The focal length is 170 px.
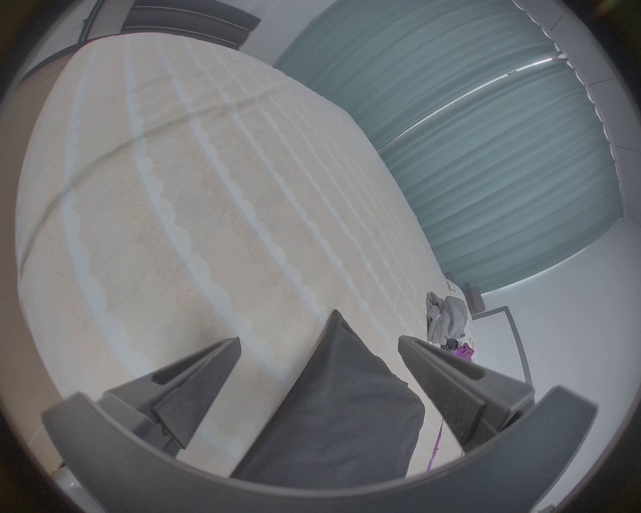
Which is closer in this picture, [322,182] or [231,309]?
[231,309]

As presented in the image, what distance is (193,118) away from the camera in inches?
6.03

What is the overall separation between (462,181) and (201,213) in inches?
66.02

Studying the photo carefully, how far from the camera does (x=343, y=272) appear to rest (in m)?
0.25

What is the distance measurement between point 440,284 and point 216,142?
1.14m

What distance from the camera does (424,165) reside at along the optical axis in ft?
3.90

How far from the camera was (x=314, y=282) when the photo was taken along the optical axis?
20.4 centimetres

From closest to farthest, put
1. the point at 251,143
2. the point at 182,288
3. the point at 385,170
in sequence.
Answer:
the point at 182,288
the point at 251,143
the point at 385,170

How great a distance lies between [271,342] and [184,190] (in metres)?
0.16

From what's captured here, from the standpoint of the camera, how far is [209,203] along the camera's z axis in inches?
5.68

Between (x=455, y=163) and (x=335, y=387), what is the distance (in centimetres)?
165.1

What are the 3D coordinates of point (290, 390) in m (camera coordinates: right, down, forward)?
(-0.027, 0.121, 0.132)

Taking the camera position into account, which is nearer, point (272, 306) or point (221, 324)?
point (221, 324)

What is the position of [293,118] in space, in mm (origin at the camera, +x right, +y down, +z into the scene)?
(-62, -322, 336)

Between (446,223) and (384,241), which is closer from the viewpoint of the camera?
(384,241)

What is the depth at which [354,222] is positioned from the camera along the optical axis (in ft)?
1.11

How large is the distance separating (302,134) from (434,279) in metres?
0.87

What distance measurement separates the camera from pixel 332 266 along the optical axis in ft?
0.78

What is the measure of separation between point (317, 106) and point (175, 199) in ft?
2.29

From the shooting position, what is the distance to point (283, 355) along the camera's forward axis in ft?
0.47

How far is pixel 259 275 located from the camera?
0.16 m

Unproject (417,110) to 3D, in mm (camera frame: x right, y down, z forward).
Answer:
(777, -1164, 996)

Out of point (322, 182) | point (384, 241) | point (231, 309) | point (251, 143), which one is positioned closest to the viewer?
point (231, 309)
